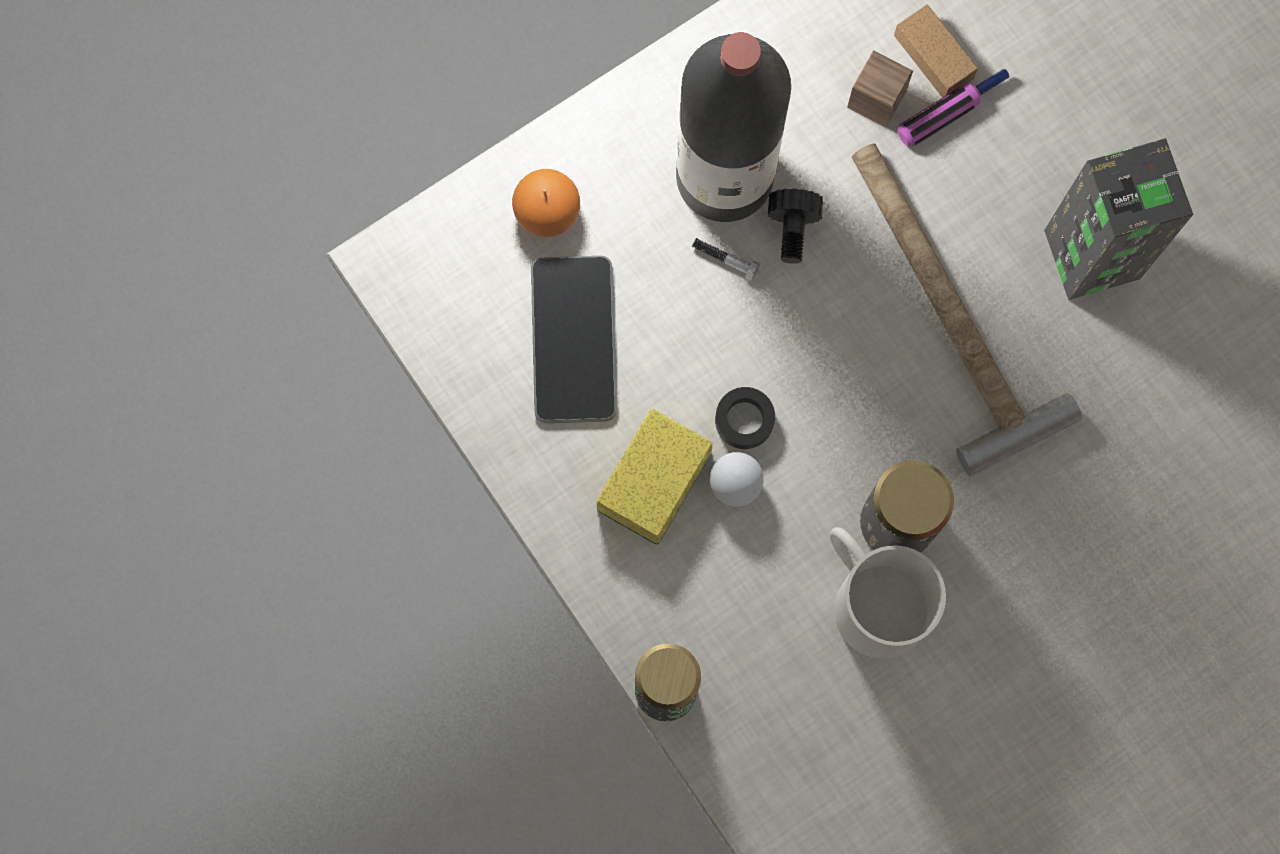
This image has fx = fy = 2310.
- est. distance the bottle at x=731, y=126 to pixel x=472, y=480: 1.19 m
- 3D dist pixel x=569, y=479 to pixel x=837, y=110: 0.41 m
- the mug at x=886, y=597 depth value: 1.99 m
- pixel x=342, y=95 range from camera: 3.04 m
- measured depth of the bolt at x=794, y=218: 2.03 m
